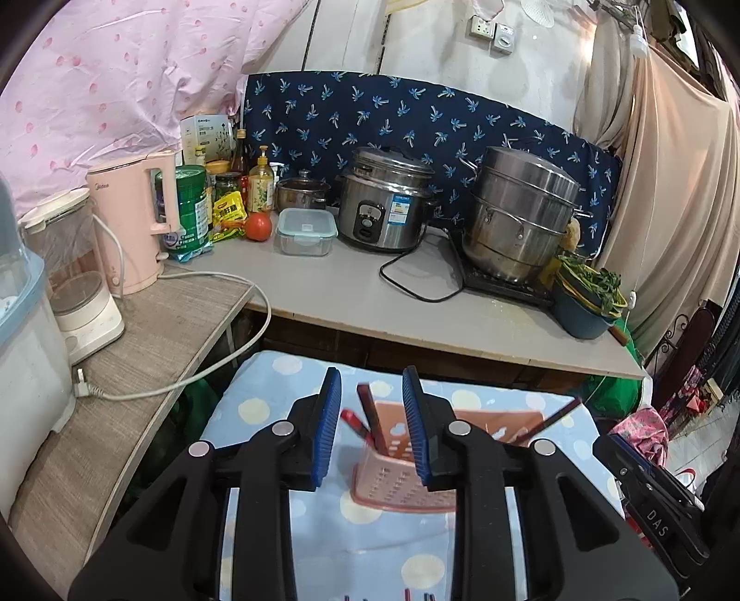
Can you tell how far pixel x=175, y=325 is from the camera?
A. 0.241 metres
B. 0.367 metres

B. 0.367 metres

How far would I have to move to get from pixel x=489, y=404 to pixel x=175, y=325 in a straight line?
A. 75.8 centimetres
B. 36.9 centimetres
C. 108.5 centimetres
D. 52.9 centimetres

D. 52.9 centimetres

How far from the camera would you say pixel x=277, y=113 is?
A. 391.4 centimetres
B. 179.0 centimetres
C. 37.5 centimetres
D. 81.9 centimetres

D. 81.9 centimetres

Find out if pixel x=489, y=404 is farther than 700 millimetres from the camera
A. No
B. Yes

A. No

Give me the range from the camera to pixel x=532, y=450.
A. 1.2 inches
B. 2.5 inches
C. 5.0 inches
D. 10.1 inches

B. 2.5 inches

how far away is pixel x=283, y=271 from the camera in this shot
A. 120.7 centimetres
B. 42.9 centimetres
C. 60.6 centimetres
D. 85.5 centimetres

C. 60.6 centimetres

